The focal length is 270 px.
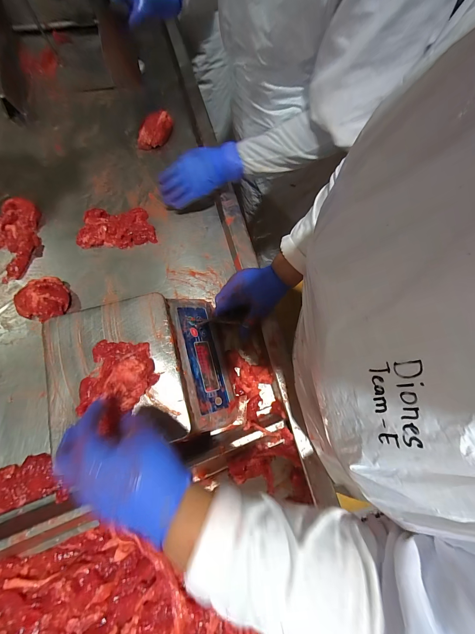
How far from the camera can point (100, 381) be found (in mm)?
366

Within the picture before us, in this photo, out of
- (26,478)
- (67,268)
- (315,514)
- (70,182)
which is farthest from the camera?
(70,182)

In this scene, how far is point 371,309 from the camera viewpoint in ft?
0.659

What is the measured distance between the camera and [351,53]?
0.355 m

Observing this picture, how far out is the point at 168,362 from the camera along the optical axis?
39.5cm

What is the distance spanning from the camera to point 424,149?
0.167m

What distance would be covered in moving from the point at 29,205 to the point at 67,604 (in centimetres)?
73.7

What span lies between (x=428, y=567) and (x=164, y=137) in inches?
33.11

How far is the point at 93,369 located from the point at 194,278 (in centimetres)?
27.1

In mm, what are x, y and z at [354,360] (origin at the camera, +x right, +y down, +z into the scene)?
(94, 34, 213)

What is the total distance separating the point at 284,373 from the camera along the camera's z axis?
0.474 m

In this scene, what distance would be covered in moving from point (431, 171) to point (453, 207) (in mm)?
28

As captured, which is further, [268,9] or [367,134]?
[268,9]

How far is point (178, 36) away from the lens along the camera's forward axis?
0.688 m

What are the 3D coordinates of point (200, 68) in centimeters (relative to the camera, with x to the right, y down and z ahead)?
(-11.7, -77.6, 83.1)

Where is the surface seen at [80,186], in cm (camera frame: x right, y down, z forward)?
(-38.0, -31.7, 64.5)

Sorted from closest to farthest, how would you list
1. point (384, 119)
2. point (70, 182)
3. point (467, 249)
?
point (467, 249)
point (384, 119)
point (70, 182)

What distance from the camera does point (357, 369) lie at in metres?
0.208

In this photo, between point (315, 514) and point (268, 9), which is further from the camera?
point (268, 9)

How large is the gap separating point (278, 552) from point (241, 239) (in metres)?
0.502

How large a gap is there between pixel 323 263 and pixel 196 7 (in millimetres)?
628

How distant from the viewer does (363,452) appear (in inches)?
7.78

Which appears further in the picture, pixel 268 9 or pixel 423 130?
pixel 268 9
